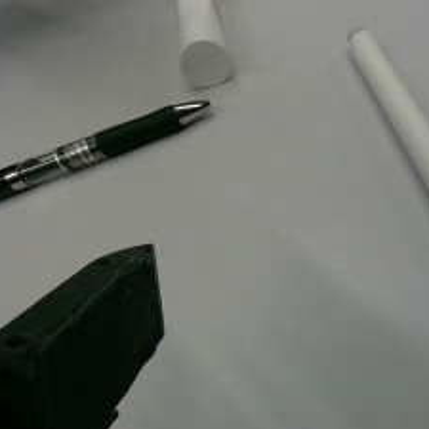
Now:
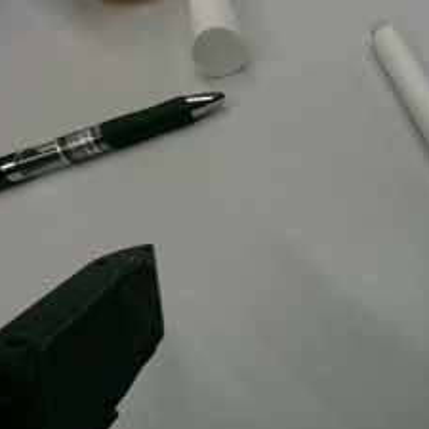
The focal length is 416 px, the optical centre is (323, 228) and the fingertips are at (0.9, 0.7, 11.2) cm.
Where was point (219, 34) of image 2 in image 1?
[205, 47]
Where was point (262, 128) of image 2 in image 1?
[245, 132]
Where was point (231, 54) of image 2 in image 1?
[217, 65]
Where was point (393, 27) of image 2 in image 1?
[368, 32]
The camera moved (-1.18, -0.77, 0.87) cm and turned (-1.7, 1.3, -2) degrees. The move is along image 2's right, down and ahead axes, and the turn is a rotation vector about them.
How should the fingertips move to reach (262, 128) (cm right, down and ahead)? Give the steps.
Same point in image 1: (245, 132)
Lens distortion: small
Without the rotation = (245, 132) rotated by (1.7, -1.3, 2) degrees = (238, 116)
Disparity in x = 238 - 262 = -24 px
Pixels from centre = 238 - 323 = -85 px
Depth = (focal length * move right - pixels from centre * move ahead) / disparity = (416 * (-1.18) - (-85) * 0.87) / (-24) = (-490.88 - (-73.95)) / (-24) = -416.93 / (-24) = 17.4 cm
Right of the camera = (x - centre x) * depth / focal length = (262 - 323) * 17.4 / 416 = -2.6 cm
Down from the camera = (y - centre y) * depth / focal length = (128 - 228) * 17.4 / 416 = -4.2 cm
From the fingertips = (right, down, depth) - fingertips = (-2.6, -4.2, 17.4) - (0.9, 0.7, 11.2) = (-3.5, -4.9, 6.2) cm
Between the fingers? no
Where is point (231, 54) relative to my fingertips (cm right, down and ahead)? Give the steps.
Same point in image 1: (217, 65)
Lens distortion: small, but the point shifts too little to triangulate reliably
Estimated depth ~ 19.1 cm
Right of the camera = (x - centre x) * depth / focal length = (231 - 323) * 19.1 / 416 = -4.2 cm
Down from the camera = (y - centre y) * depth / focal length = (54 - 228) * 19.1 / 416 = -8.0 cm
From the fingertips = (right, down, depth) - fingertips = (-4.2, -8.0, 19.1) - (0.9, 0.7, 11.2) = (-5.1, -8.7, 7.9) cm
Between the fingers? no
